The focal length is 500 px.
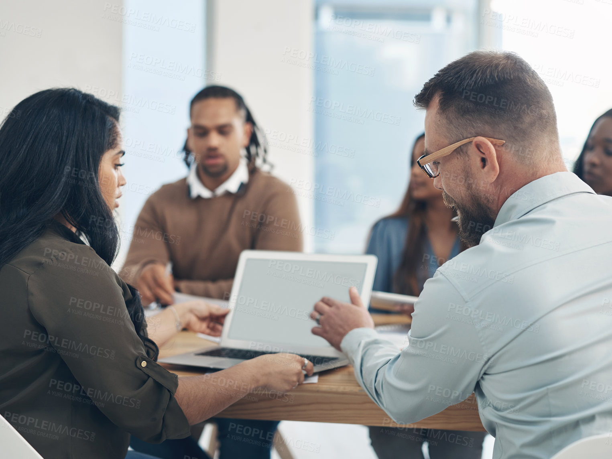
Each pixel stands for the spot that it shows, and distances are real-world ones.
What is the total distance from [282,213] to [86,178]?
50.9 inches

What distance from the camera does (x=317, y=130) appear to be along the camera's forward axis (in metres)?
3.82

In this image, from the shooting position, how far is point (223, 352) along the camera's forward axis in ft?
4.07

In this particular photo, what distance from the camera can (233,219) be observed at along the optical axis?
2197 millimetres

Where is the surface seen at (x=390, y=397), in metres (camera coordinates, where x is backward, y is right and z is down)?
(-0.86, 0.14, 0.29)

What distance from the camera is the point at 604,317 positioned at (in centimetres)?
74

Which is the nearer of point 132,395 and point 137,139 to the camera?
point 132,395

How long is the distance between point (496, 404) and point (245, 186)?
1645mm

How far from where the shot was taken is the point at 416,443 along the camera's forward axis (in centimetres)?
141

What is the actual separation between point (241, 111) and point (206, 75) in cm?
143

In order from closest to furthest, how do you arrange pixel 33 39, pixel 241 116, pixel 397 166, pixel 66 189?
1. pixel 66 189
2. pixel 241 116
3. pixel 33 39
4. pixel 397 166

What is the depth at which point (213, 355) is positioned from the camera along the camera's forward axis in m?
1.21

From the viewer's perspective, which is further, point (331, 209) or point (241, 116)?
point (331, 209)

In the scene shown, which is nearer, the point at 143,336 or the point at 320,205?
the point at 143,336

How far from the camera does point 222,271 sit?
2198mm

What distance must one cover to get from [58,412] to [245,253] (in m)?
0.74

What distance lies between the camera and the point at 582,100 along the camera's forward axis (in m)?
3.48

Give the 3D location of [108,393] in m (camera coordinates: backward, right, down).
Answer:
(-0.79, -0.32, 0.26)

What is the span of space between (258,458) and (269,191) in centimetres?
111

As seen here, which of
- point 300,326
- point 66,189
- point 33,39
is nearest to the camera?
point 66,189

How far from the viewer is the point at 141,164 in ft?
11.5

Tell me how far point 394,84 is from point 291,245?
226 centimetres

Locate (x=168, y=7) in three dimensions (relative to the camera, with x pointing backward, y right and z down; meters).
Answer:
(-3.59, -0.99, -1.61)
